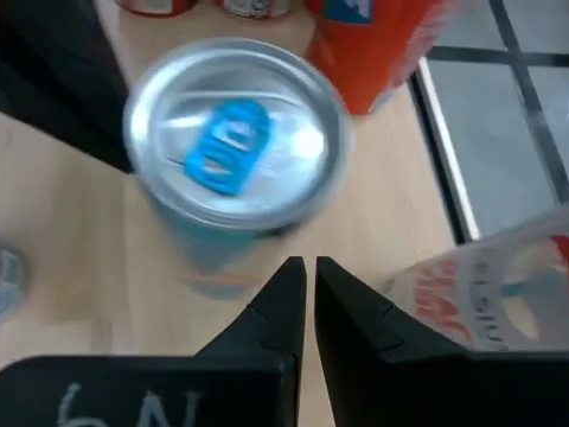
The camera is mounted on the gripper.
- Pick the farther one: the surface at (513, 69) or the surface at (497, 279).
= surface at (513, 69)
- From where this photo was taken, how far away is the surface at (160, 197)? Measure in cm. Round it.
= 8
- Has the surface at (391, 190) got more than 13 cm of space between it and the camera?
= yes
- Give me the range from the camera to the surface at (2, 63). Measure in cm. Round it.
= 9
